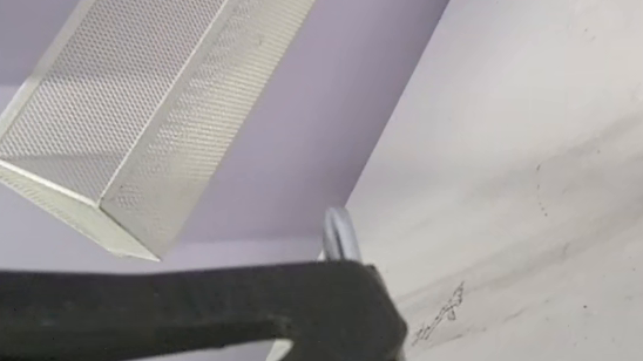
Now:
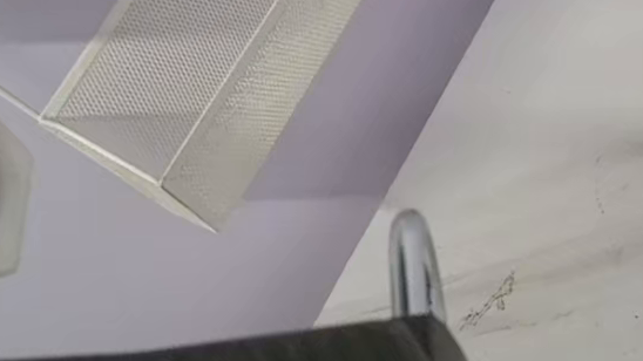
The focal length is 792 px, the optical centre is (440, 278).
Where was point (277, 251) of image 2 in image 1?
hidden
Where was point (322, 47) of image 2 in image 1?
[260, 73]
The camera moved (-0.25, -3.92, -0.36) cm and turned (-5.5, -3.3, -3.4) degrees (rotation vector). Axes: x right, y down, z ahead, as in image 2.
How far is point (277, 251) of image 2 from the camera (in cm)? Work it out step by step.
In image 1: hidden, so can't triangulate
Depth by eye ≈ 63.7 cm
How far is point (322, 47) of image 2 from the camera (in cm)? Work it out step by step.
In image 1: (260, 73)
Lens distortion: small, but non-square pixels can throw off triangulation
Depth by eye ≈ 49.0 cm
